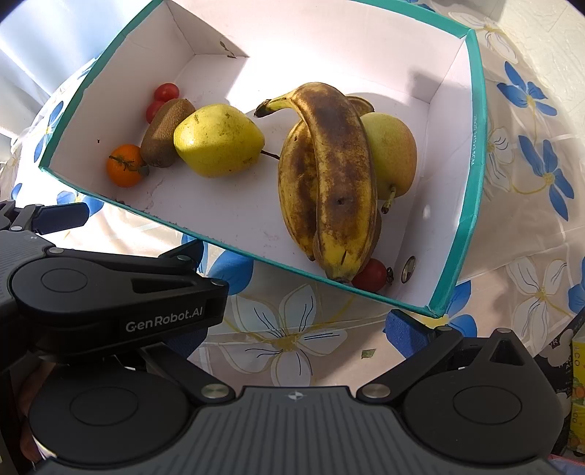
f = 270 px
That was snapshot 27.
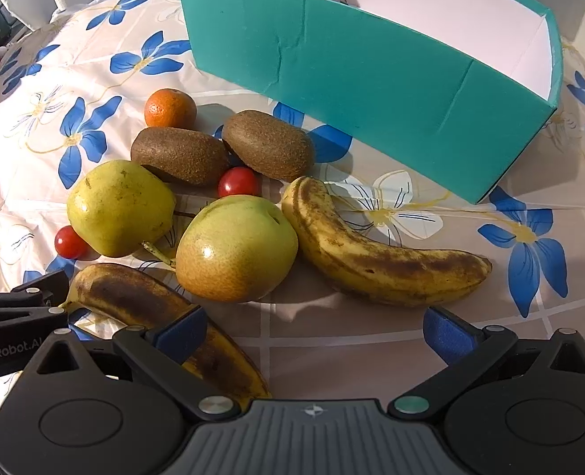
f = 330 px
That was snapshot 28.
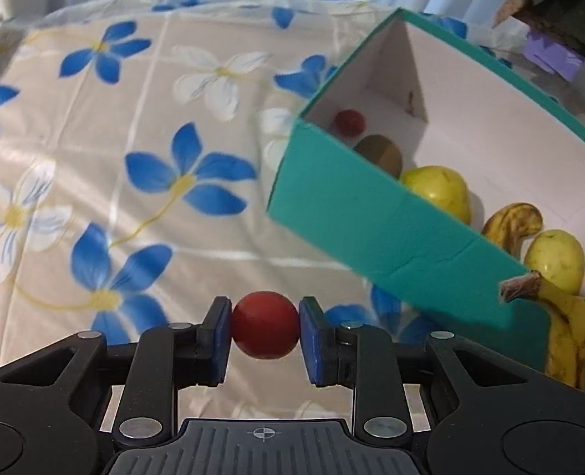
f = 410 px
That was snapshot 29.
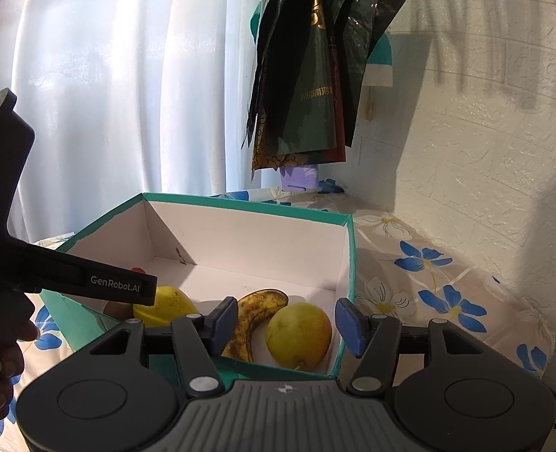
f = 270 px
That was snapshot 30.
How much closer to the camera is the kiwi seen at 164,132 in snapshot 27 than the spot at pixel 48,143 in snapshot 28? 5.6 cm
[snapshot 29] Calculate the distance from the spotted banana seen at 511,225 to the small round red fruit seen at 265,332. about 28.1 cm
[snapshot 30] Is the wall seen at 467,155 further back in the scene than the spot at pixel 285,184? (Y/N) N
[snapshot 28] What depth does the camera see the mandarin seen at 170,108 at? about 22.0 cm
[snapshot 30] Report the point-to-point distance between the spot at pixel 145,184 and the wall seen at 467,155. about 63.2 cm
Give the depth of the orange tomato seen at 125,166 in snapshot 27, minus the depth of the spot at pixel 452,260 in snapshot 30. -18.8 cm
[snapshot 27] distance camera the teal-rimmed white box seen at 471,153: about 11.8 cm
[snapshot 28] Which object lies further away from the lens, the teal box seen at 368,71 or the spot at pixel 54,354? the teal box seen at 368,71
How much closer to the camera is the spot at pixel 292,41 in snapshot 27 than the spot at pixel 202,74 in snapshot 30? 28.2 cm
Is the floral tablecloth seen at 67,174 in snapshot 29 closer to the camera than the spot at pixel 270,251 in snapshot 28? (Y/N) N
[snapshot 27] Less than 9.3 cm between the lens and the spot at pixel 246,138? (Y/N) N
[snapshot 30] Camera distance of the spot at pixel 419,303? about 31.5 cm
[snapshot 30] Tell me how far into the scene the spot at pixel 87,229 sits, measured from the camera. about 26.3 cm
